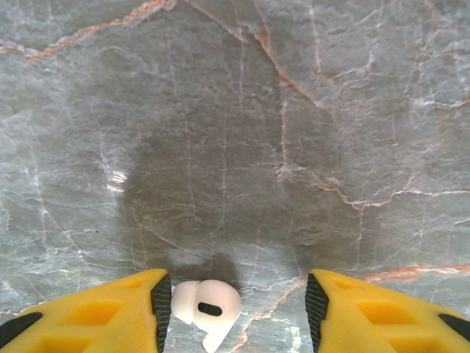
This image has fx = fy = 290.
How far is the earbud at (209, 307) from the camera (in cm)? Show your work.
Actual size ≈ 2.0 cm
Opposite edges: (186, 281), (229, 330)
Size in pixels = √((229 − 186)² + (330 − 281)²) = 65 px
Depth = focal length × actual size ÷ size in pixels = 290 × 2.0 ÷ 65 = 8.9 cm
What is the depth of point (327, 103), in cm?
7.4
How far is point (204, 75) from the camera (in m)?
0.07
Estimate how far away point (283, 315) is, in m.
0.10
